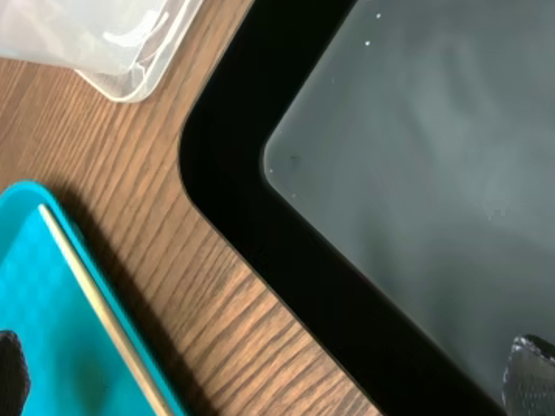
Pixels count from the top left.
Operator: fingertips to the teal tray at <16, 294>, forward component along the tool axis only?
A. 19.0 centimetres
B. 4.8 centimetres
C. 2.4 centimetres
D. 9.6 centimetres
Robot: A.
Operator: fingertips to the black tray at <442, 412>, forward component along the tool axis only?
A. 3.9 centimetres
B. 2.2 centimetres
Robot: A.
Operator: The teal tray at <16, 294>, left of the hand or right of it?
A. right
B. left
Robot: B.
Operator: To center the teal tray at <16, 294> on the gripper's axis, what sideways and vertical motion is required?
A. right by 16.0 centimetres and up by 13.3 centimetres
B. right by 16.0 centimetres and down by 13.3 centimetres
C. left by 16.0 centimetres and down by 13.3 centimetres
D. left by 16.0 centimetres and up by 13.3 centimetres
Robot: C.
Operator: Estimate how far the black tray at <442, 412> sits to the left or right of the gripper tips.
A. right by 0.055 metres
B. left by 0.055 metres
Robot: A.
